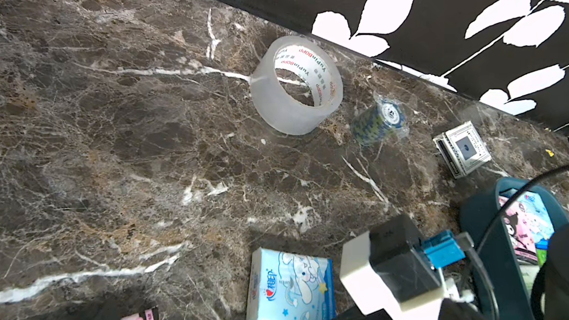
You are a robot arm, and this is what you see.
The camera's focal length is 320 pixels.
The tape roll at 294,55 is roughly 10.7 cm across.
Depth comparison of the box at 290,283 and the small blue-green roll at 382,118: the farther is the small blue-green roll.
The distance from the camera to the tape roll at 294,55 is 38.2 cm.
